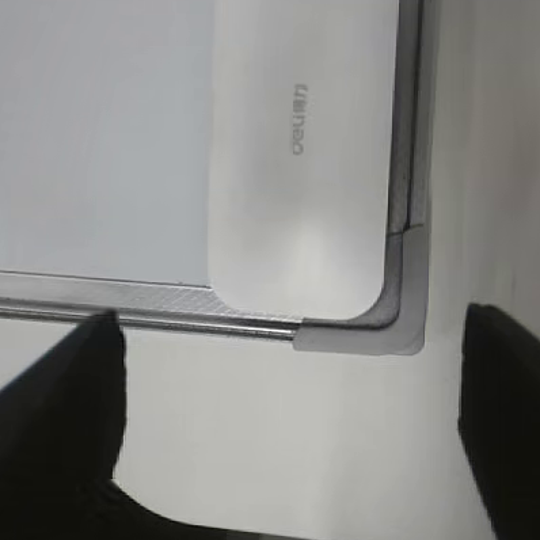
**If a hook dragged the grey corner cap located at <402, 310> horizontally until it lined up with the picture's centre, would it move left or right?
A: right
B: left**
B

**In a sideways sweep starting at the far left edge of the camera view, does the gripper line up with the grey corner cap located at <402, 310> before or after its current spot?
A: after
B: before**
A

